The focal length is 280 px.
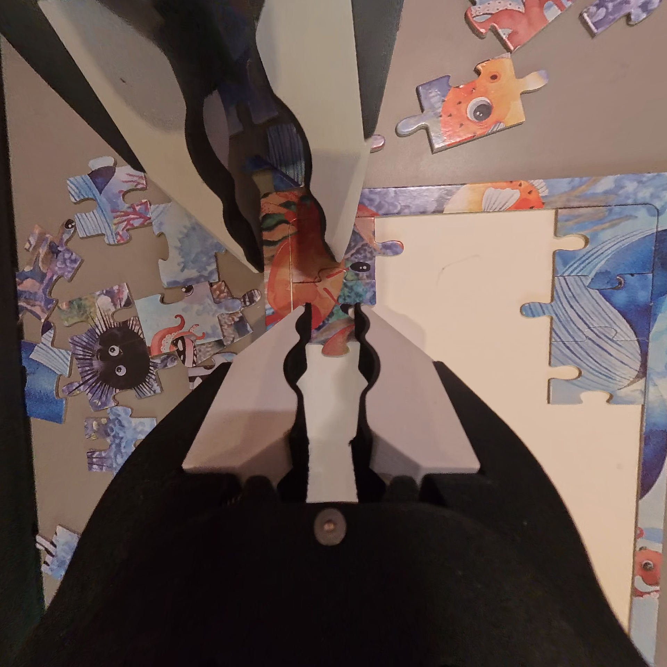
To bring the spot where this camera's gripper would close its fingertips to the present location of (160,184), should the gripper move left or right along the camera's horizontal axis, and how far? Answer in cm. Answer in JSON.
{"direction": "left", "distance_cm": 6.3}

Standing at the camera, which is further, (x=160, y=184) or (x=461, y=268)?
(x=461, y=268)

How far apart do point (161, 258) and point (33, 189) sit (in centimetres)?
8.6

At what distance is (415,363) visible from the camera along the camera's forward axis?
93mm

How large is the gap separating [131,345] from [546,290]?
239 millimetres

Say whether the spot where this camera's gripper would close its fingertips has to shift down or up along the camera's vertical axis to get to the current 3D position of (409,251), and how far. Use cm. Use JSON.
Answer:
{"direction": "up", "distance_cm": 3.0}

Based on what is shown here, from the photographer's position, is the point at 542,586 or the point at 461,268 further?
the point at 461,268

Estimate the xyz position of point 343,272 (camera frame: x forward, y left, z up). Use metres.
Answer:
(0.156, -0.005, 0.034)

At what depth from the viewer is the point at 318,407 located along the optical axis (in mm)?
163

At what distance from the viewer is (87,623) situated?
3.9cm

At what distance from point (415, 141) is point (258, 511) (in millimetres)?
175

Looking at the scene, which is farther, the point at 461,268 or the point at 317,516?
the point at 461,268

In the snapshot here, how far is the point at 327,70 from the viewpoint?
0.248 ft

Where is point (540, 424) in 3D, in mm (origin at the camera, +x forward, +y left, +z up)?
(154, -114, -50)

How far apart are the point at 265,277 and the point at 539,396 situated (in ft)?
0.542

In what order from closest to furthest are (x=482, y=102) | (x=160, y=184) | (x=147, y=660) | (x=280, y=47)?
(x=147, y=660) < (x=280, y=47) < (x=160, y=184) < (x=482, y=102)

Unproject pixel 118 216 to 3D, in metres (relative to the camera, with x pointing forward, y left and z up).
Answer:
(0.163, 0.125, 0.068)

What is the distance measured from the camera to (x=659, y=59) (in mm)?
136

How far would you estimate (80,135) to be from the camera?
6.32 inches

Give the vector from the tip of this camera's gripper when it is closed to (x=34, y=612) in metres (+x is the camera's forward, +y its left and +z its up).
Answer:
(0.030, 0.195, -0.197)

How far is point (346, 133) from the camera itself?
3.50 inches

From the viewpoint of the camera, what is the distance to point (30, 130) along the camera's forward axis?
162mm

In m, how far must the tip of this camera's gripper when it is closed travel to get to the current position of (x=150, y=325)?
0.110

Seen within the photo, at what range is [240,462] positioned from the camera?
64 millimetres

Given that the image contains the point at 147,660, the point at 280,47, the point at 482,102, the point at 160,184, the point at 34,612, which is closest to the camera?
the point at 147,660

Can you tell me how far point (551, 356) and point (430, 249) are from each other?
87 millimetres

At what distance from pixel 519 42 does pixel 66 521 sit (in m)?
0.379
